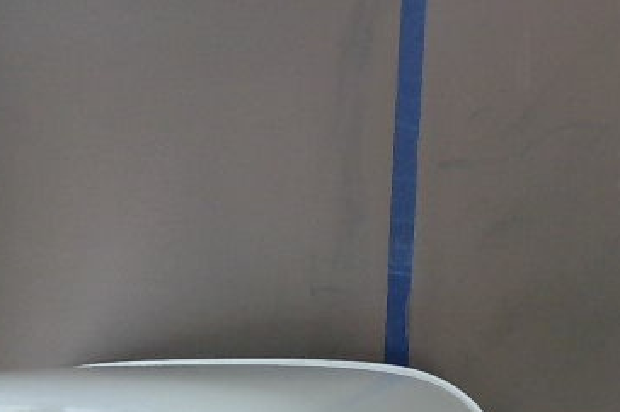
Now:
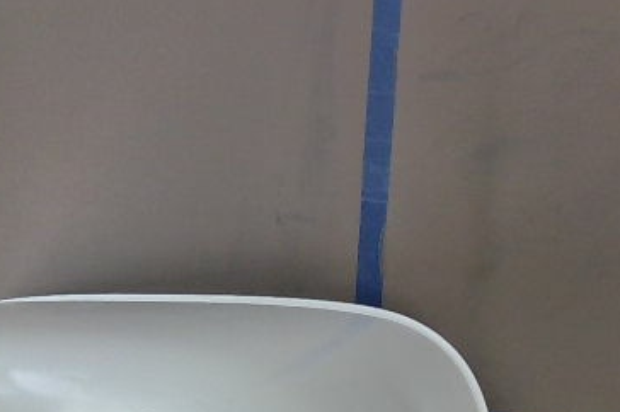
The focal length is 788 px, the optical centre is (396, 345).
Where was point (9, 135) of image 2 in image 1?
[67, 220]
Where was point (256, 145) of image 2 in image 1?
[292, 226]
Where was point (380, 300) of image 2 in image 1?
[407, 361]
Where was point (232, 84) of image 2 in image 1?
[270, 173]
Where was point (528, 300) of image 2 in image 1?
[542, 359]
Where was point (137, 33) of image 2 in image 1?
[184, 129]
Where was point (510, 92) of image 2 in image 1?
[518, 176]
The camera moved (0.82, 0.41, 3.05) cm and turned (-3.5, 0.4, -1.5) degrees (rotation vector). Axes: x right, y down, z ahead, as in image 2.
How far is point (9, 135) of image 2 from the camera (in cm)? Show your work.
In image 1: (67, 220)
Lens distortion: small
With the camera's turn undone = (67, 220) rotated by (3.5, -0.4, 1.5) degrees = (61, 161)
Disparity in x = 61 - 9 = 52 px
Pixels from centre = 61 - 396 = -335 px
Depth = (focal length × move right - pixels from centre × move ahead) / disparity = (788 × 0.82 - (-335) × 3.05) / 52 = (646.16 - (-1021.75)) / 52 = 1667.91 / 52 = 32.1 cm
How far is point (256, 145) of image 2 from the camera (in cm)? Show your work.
In image 1: (292, 226)
Lens distortion: small
With the camera's turn undone = (292, 226) rotated by (3.5, -0.4, 1.5) degrees = (289, 173)
Disparity in x = 289 - 256 = 33 px
Pixels from centre = 289 - 396 = -107 px
Depth = (focal length × move right - pixels from centre × move ahead) / disparity = (788 × 0.82 - (-107) × 3.05) / 33 = (646.16 - (-326.35)) / 33 = 972.51 / 33 = 29.5 cm
